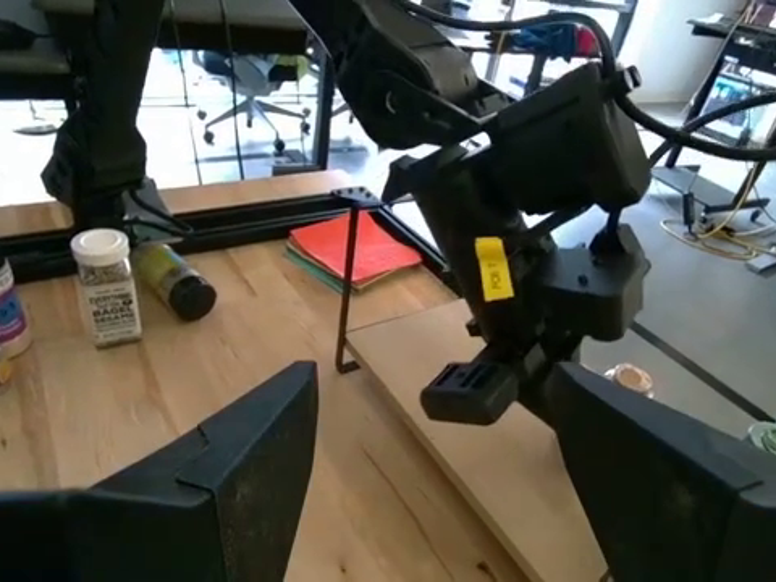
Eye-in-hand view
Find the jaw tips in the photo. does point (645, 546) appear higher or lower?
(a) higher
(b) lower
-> b
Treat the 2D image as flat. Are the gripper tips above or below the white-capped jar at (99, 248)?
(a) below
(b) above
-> a
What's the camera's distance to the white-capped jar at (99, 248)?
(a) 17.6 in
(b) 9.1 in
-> a
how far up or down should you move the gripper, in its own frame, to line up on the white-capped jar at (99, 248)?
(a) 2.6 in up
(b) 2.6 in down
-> b
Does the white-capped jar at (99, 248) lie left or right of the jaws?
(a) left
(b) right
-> a
